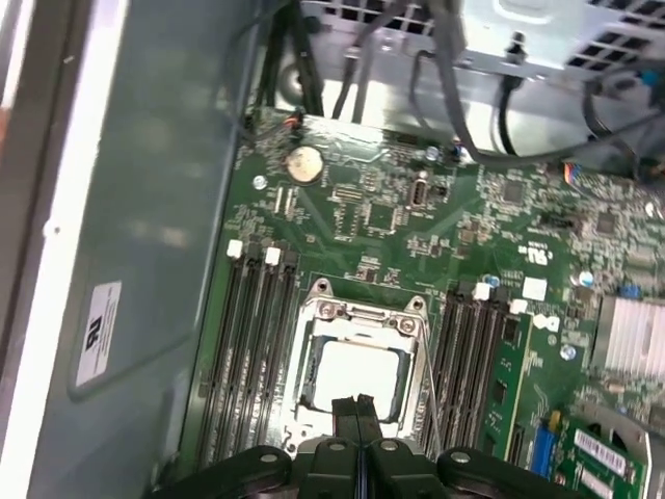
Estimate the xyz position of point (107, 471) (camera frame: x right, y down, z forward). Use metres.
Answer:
(-0.084, 0.082, 0.153)

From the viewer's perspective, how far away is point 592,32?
0.215 m

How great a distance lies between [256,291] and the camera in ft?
0.769

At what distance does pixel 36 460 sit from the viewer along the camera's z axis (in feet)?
0.284

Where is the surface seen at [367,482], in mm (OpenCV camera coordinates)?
(10, 63, 112)

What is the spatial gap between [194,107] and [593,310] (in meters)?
0.241

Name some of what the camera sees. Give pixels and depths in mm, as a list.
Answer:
- cpu [360, 374]: 227 mm

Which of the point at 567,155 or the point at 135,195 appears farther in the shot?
the point at 567,155

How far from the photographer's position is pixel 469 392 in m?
0.232

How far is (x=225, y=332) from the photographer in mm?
230

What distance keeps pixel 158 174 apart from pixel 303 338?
123 millimetres

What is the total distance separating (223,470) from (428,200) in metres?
0.183

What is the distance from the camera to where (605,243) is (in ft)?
0.791

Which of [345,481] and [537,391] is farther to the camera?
[537,391]

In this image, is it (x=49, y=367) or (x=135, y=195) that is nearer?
(x=49, y=367)

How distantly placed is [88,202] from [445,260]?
192 millimetres

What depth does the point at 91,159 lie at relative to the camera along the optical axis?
86 mm

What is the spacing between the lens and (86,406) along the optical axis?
4.97 inches
